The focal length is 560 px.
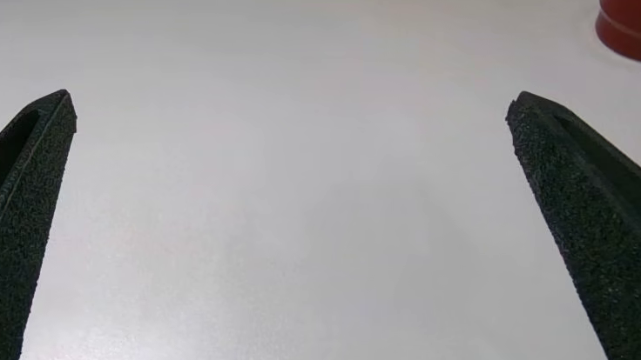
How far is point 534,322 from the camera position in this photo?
0.315 metres

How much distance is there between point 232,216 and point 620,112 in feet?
0.890

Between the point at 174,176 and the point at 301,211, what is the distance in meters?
0.092

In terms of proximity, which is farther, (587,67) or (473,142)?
(587,67)

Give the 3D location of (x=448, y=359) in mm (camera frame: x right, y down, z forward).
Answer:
(63, 89, 303)

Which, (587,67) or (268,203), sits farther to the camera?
(587,67)

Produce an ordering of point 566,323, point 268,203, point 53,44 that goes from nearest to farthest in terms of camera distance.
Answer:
point 566,323, point 268,203, point 53,44

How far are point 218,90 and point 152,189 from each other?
0.101m

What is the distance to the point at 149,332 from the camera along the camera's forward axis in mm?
309

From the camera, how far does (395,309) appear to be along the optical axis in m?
0.319

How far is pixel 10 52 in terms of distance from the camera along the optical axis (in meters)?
0.465

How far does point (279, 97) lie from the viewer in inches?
16.57

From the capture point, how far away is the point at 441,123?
0.401 meters

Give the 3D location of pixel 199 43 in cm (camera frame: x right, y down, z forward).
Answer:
(-10.3, -11.7, 46.4)

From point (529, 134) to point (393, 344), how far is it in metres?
0.204

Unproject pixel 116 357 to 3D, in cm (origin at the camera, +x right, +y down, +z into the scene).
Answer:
(-11.0, 9.6, 30.0)

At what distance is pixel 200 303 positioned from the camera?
0.320 meters

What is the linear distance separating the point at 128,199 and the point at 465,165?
0.222 metres

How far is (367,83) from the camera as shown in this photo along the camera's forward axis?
1.403ft

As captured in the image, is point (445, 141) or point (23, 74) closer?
point (445, 141)

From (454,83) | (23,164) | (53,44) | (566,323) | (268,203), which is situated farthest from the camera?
(53,44)

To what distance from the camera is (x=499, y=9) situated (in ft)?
1.566

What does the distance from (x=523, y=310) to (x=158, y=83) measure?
0.981ft
